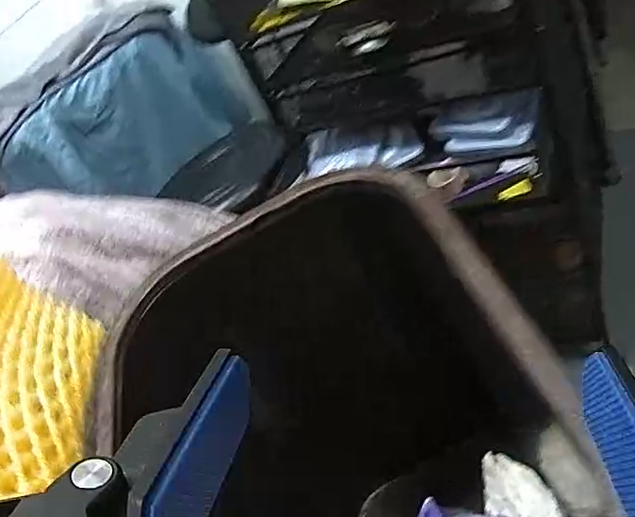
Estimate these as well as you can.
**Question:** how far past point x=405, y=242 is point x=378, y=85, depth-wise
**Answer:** It's 31.5 cm deeper.

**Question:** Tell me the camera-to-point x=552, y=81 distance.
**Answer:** Approximately 57.9 cm.

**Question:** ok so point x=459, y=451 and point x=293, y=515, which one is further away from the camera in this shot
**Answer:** It would be point x=459, y=451.

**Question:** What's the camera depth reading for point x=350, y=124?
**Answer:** It's about 70.9 cm away.

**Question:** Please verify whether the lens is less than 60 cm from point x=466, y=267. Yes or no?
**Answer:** yes

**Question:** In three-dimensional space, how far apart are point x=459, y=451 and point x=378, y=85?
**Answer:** Approximately 40.9 cm.

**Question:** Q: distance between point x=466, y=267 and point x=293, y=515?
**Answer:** Straight line: 28.3 cm.

